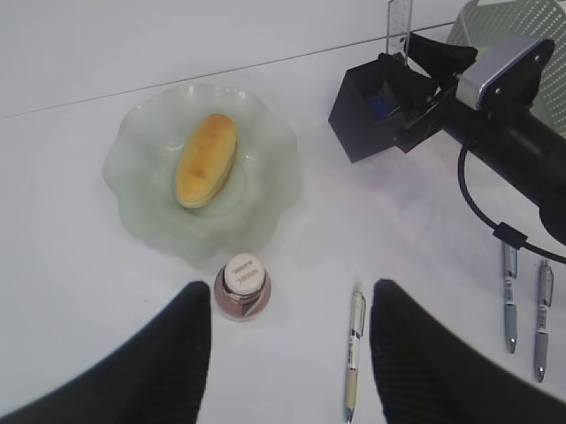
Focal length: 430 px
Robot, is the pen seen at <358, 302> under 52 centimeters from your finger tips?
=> yes
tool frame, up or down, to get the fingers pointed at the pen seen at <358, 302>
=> down
